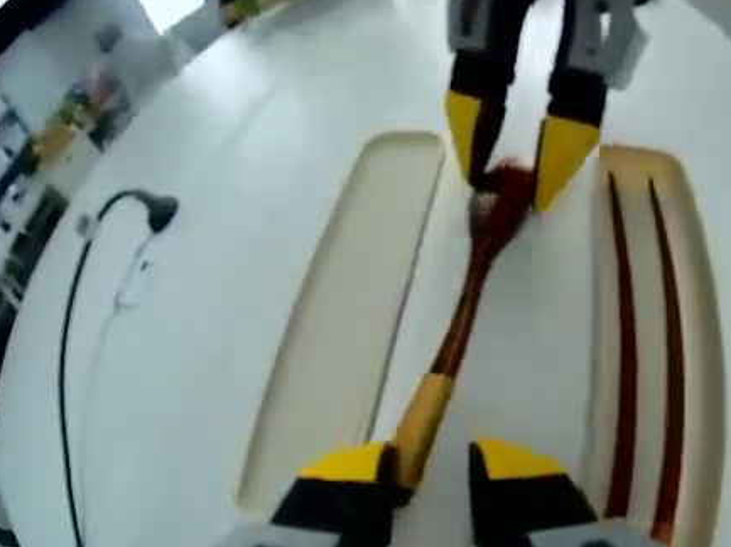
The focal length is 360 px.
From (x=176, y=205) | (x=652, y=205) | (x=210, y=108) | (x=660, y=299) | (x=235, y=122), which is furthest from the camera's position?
(x=210, y=108)

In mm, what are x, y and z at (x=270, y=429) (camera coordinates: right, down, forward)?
(-47, 71, 149)

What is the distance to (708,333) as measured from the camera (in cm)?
9.5

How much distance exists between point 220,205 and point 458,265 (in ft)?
0.65

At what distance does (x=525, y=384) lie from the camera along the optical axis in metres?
0.12

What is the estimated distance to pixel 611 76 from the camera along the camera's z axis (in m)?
0.10

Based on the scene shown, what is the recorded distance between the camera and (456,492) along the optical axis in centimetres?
11.0

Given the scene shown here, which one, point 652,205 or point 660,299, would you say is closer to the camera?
point 660,299

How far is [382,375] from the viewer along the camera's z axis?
145mm

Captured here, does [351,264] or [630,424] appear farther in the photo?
[351,264]

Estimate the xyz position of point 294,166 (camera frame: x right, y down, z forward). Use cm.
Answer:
(-5.4, -7.9, 25.1)

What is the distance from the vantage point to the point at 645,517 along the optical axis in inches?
2.90

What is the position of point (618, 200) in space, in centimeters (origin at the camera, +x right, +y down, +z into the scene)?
(12.8, -4.0, 14.5)

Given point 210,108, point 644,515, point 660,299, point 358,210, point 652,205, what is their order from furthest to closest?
point 210,108 > point 358,210 > point 652,205 > point 660,299 > point 644,515

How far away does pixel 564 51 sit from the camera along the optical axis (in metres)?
0.10

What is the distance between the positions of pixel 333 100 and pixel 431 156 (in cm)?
14.0

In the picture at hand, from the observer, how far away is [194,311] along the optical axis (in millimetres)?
210

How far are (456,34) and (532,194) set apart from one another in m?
0.08

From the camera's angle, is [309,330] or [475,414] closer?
[475,414]

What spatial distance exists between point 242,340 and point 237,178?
5.96 inches

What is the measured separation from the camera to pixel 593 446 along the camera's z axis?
3.86 inches

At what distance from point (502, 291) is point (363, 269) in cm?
6.9

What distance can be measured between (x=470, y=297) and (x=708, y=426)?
12.0 centimetres
